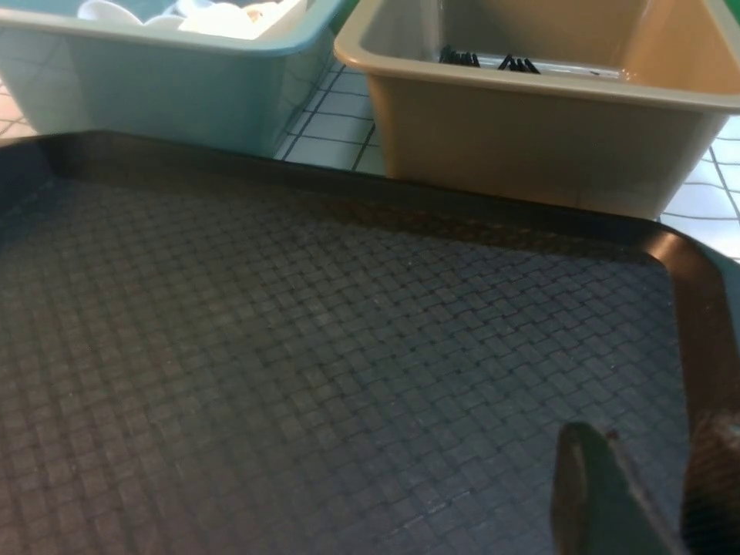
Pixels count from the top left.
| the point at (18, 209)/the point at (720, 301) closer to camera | the point at (720, 301) |
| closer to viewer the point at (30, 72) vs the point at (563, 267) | the point at (563, 267) |
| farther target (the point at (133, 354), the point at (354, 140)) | the point at (354, 140) |
